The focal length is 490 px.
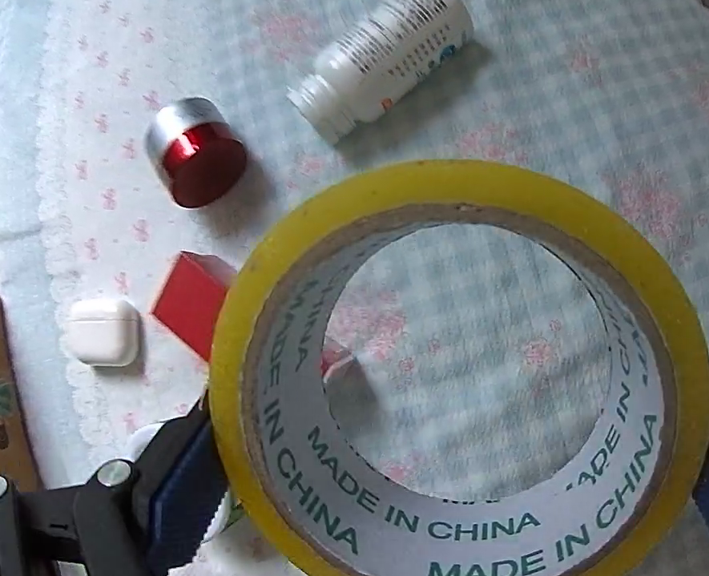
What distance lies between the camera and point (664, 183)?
243 millimetres

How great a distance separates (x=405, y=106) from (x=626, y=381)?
0.233 m

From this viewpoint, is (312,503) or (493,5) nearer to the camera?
(312,503)

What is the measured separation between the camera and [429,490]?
0.878 ft

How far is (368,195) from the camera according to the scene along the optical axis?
0.081m

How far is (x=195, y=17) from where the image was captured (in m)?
0.336

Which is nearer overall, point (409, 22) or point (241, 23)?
point (409, 22)

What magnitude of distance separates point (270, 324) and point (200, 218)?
0.821 feet

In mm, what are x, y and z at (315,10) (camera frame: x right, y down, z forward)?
(-36, -194, 310)

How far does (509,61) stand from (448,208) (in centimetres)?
24.4

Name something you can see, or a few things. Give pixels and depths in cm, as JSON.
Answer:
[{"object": "bed", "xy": [616, 6], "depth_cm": 26.1}, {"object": "carton", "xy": [191, 306], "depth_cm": 27.3}, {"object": "earbud case", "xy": [105, 332], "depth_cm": 31.9}, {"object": "bottle", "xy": [388, 62], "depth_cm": 25.8}, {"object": "tape roll", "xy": [464, 566], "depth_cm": 9.7}]

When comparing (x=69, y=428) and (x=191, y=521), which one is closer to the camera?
(x=191, y=521)

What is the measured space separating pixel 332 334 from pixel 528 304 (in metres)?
0.114

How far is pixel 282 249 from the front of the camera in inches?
3.43

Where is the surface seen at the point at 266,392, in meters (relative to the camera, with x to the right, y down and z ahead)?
(-0.019, 0.022, 0.100)

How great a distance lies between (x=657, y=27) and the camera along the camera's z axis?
254 millimetres

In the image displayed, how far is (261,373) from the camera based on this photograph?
3.80 inches

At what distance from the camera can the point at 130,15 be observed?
14.00 inches
